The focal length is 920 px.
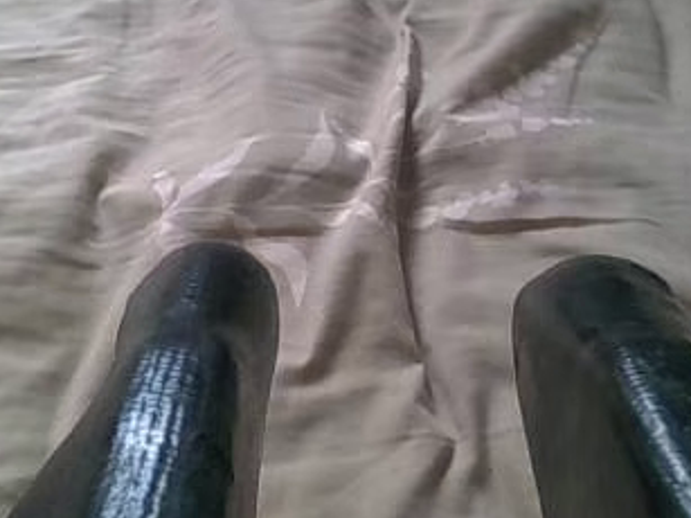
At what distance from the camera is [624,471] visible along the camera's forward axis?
69 millimetres

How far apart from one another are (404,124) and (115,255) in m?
0.147

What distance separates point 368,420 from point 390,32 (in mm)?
232

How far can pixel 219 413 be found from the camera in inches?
2.71

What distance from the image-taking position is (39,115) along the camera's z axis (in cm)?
43.3

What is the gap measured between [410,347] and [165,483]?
29.0 cm

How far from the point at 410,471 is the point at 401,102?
0.192 meters

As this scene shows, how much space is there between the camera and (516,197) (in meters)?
0.397

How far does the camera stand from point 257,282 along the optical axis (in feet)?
0.295

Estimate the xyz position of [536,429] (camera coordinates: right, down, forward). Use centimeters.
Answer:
(2.1, 1.9, 9.9)

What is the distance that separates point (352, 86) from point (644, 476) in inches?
15.40

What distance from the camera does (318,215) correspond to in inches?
15.23

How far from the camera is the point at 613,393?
74 millimetres

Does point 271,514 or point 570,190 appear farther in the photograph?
point 570,190

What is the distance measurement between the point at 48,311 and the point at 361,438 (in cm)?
13.7

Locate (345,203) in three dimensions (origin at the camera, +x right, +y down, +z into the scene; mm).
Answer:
(1, -24, 390)

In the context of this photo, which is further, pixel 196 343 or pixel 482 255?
pixel 482 255

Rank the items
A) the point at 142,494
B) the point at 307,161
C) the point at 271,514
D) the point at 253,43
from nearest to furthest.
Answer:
1. the point at 142,494
2. the point at 271,514
3. the point at 307,161
4. the point at 253,43

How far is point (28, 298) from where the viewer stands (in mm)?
363

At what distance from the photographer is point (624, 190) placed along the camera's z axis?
1.304 ft

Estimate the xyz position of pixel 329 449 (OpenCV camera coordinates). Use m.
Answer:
(-0.005, 0.068, 0.321)

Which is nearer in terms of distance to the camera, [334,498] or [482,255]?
[334,498]

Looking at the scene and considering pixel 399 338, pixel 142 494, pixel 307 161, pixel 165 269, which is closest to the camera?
pixel 142 494
